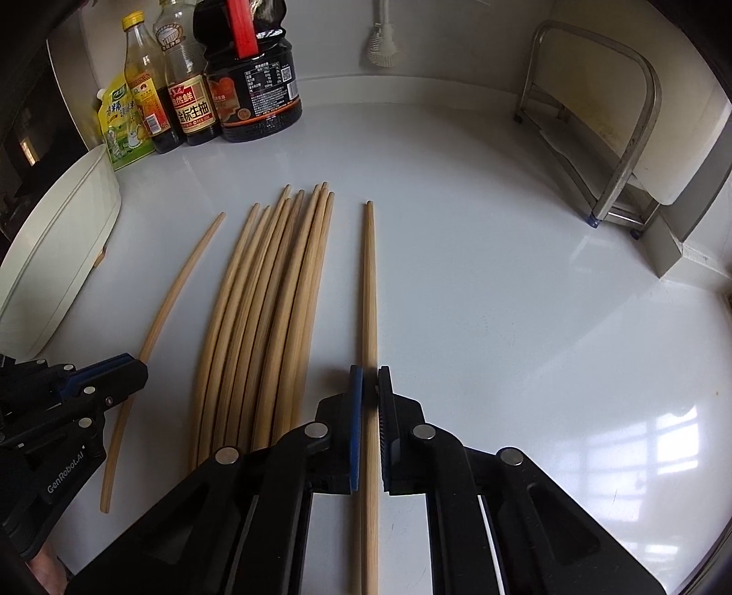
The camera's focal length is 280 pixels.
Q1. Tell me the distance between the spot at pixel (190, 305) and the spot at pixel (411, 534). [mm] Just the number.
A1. 178

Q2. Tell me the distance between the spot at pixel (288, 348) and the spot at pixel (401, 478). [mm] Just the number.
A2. 89

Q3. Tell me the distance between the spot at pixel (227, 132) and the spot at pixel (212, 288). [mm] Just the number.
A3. 222

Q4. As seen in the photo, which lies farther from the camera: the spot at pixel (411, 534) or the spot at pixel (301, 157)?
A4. spot at pixel (301, 157)

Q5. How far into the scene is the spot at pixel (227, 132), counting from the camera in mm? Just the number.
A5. 248

